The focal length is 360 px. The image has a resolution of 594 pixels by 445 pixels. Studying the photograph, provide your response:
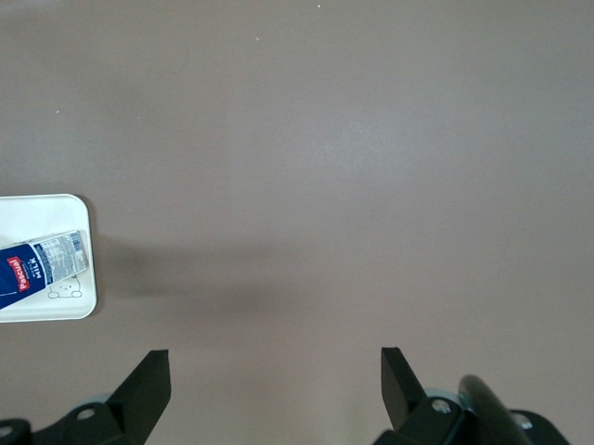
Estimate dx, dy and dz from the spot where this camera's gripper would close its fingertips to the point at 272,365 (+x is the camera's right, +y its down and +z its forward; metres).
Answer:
(-0.038, 0.197, 0.485)

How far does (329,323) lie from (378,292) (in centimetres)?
10.2

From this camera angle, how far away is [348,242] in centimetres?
62.7

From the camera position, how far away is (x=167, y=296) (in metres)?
0.634

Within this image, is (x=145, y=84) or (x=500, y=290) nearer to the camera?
(x=145, y=84)

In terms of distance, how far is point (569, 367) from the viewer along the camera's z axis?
2.141ft

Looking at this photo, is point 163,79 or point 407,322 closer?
point 163,79

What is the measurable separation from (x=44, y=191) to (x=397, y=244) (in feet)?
2.031

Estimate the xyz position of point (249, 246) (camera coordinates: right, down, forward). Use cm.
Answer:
(-8.7, 3.9, 62.6)

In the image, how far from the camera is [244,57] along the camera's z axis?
59.4cm

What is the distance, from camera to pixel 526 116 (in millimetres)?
606

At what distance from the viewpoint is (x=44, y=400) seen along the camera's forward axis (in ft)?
2.141

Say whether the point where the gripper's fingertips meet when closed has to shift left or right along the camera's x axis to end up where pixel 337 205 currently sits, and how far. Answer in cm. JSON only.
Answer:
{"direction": "right", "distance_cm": 7.6}

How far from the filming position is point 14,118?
0.601 m

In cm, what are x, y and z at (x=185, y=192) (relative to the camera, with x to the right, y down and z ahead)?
(-19.6, -5.4, 61.6)

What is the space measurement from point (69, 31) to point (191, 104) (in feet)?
0.759

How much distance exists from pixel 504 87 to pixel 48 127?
0.775 m

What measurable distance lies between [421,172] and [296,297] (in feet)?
1.005

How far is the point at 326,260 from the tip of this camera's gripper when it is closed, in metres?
0.469

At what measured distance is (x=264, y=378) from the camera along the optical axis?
651 mm

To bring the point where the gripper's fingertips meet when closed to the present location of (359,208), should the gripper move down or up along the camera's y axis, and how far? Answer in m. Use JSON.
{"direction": "up", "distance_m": 0.087}

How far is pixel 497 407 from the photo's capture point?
143 mm

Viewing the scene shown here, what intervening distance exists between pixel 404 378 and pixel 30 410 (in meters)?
0.804

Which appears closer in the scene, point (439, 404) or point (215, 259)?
point (439, 404)

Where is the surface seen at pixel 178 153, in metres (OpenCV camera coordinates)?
(-0.205, -0.120, 0.609)

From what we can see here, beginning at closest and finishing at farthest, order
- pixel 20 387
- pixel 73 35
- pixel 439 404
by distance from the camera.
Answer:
pixel 439 404, pixel 73 35, pixel 20 387

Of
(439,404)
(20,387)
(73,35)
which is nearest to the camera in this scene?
(439,404)
